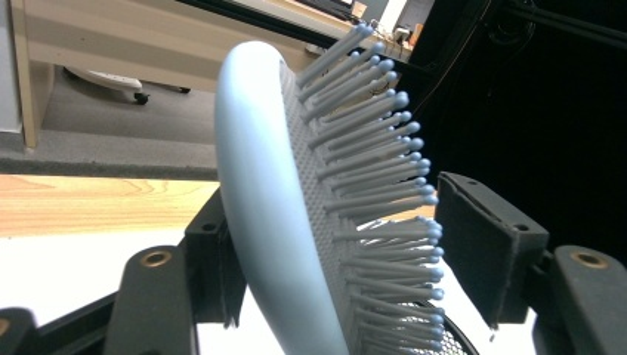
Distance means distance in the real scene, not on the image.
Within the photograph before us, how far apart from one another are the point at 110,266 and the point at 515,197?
135.4 cm

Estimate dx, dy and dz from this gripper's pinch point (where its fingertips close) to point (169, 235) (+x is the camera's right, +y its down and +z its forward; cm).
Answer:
(-13.0, 4.1, 15.3)

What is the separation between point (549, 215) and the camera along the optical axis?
111.9 cm

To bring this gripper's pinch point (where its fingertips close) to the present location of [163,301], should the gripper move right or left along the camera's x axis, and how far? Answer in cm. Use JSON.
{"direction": "left", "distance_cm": 3.6}

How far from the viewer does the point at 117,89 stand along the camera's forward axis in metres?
1.589

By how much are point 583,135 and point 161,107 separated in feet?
5.983

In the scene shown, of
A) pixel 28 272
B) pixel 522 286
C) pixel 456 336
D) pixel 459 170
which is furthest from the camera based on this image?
pixel 459 170

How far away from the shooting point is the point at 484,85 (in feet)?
4.373

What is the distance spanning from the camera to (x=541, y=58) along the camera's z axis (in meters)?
1.150

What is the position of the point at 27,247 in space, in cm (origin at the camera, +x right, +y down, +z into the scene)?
(-19.5, 4.8, 21.6)

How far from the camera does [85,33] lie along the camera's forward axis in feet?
3.310

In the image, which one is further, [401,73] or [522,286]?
[401,73]

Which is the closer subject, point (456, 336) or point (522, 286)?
point (522, 286)

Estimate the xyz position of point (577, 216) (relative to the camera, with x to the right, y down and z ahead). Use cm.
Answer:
(86.4, 12.8, 104.4)

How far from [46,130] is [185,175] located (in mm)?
537

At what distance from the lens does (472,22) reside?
3.852 ft

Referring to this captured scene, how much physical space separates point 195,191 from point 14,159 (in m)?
1.133

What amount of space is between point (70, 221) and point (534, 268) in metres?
0.312

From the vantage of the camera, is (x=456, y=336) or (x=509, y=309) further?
(x=456, y=336)

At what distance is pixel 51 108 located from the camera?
1.342 metres

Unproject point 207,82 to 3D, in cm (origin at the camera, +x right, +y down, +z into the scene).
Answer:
(-42.5, -38.1, 127.8)

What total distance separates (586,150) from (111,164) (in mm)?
1667

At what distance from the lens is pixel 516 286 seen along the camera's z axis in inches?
2.89

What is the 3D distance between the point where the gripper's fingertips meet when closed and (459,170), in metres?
1.463

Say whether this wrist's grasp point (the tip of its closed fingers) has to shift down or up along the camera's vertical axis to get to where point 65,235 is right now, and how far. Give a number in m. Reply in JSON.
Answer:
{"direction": "down", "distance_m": 0.036}

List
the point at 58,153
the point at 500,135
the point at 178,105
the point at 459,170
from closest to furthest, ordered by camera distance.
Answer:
the point at 58,153, the point at 500,135, the point at 459,170, the point at 178,105

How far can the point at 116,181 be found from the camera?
0.323 m
